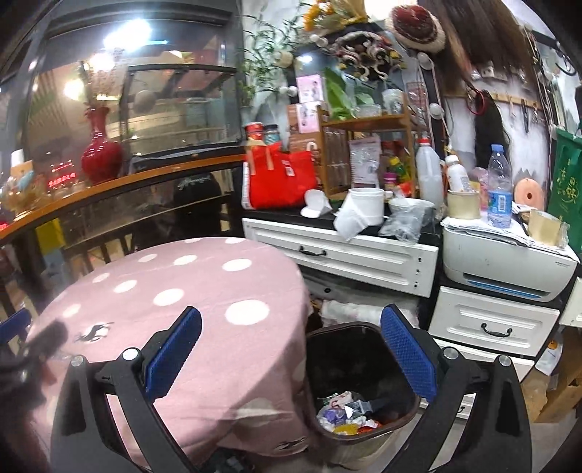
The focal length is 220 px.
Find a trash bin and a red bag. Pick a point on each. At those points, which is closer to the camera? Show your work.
Trash bin: at (348, 357), depth ≈ 53.8 cm
Red bag: at (277, 179), depth ≈ 80.3 cm
Depths: 53.8 < 80.3
Closer: trash bin
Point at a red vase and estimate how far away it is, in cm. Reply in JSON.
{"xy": [108, 161], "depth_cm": 67.9}
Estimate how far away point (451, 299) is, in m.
0.47
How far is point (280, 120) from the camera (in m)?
1.15
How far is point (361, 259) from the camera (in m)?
0.62
